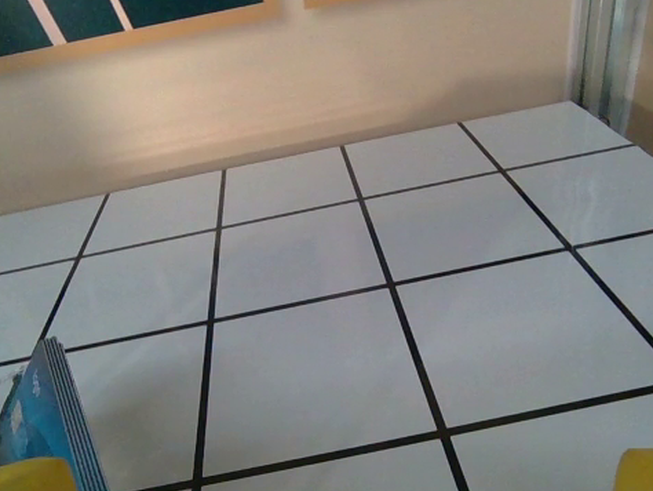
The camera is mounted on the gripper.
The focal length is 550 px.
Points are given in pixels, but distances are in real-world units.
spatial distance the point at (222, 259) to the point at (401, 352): 14.2 cm
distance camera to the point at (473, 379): 23.1 cm
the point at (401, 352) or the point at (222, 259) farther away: the point at (222, 259)
